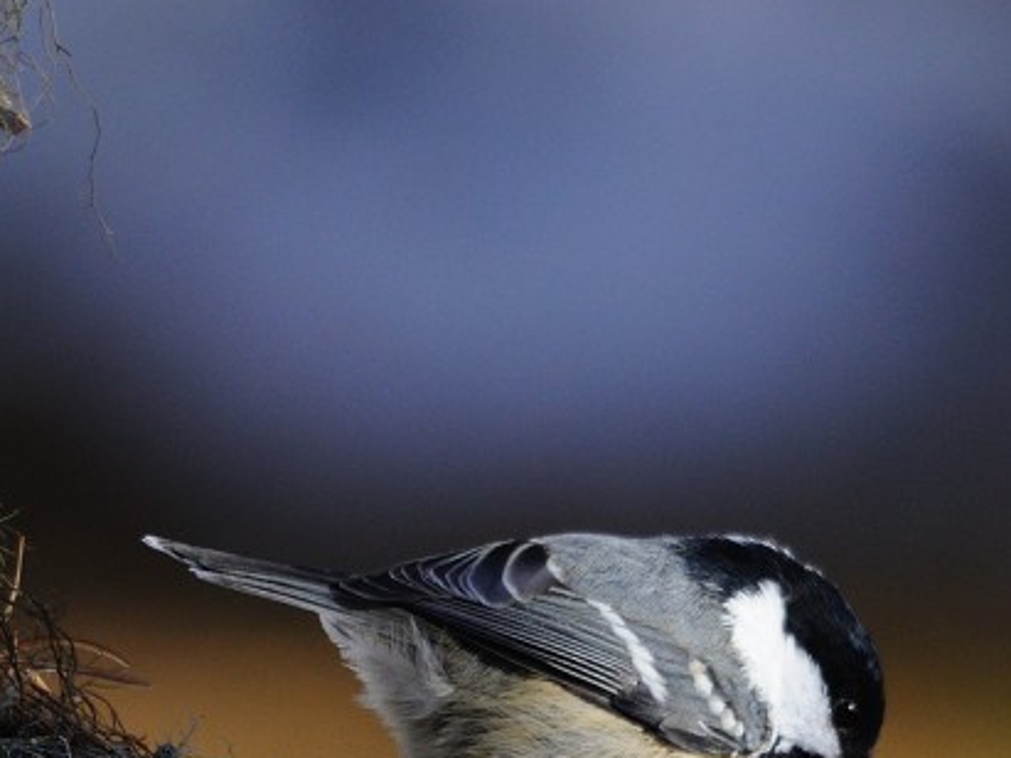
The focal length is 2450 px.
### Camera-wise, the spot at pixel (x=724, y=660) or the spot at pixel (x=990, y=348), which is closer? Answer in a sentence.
The spot at pixel (x=724, y=660) is the nearer one.

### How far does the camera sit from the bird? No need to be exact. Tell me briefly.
Somewhere near 34 centimetres.

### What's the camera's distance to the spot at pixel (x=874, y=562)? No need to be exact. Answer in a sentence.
That's 48 centimetres.

